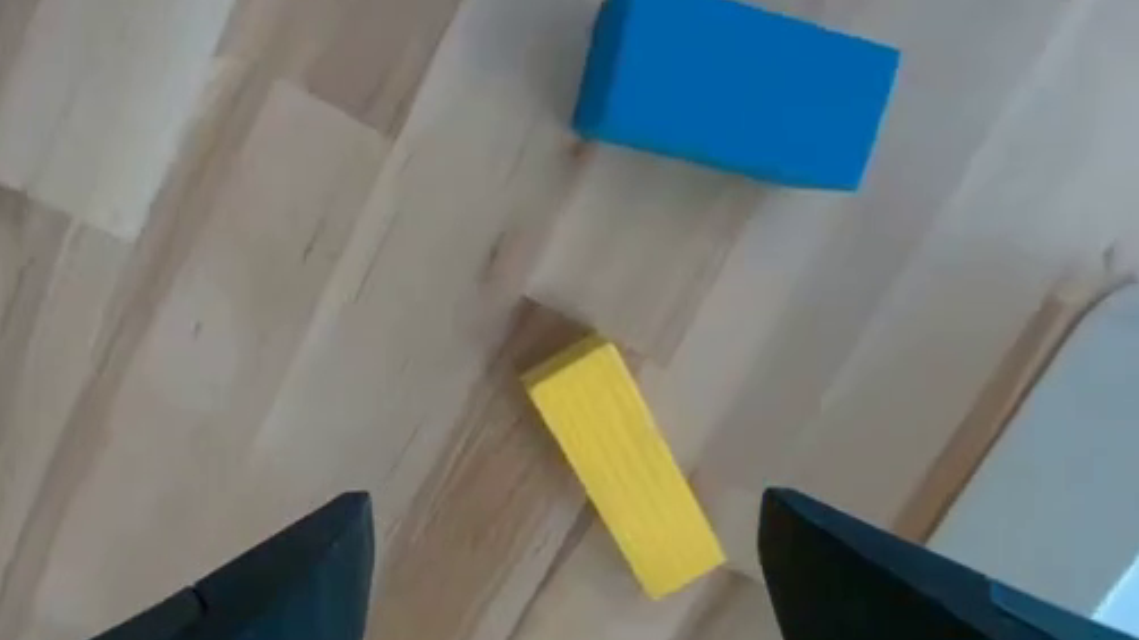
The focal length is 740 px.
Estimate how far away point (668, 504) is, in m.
0.19
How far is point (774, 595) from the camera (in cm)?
10.0
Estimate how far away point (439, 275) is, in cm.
18.0
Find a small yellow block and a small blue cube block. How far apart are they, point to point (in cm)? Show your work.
Small yellow block: at (584, 384), depth ≈ 17.9 cm
Small blue cube block: at (729, 87), depth ≈ 14.9 cm
Difference in the image plane ≈ 6.6 cm
Depth difference = 17.9 − 14.9 = 3.0 cm
Total distance = √(difference in the image plane² + depth difference²) = √(6.6² + 3.0²) = 7.2 cm
